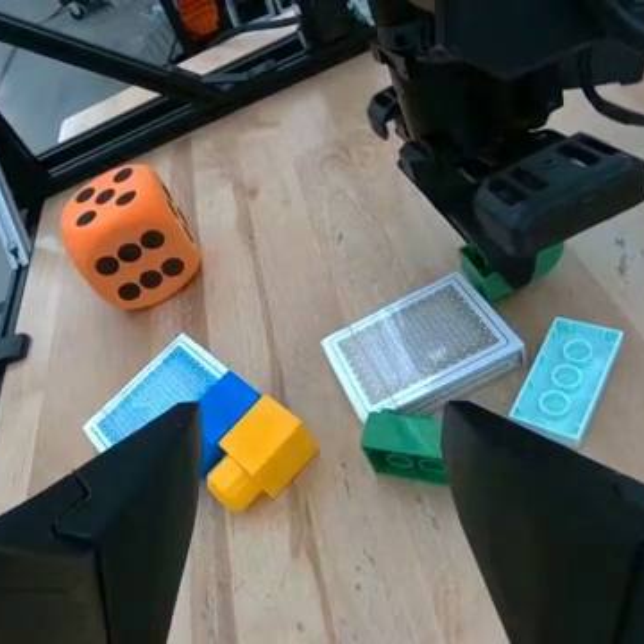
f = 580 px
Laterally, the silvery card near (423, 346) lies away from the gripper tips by 8 cm right.
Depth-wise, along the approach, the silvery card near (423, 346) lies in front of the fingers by 19 cm.
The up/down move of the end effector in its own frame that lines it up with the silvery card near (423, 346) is 7 cm down.
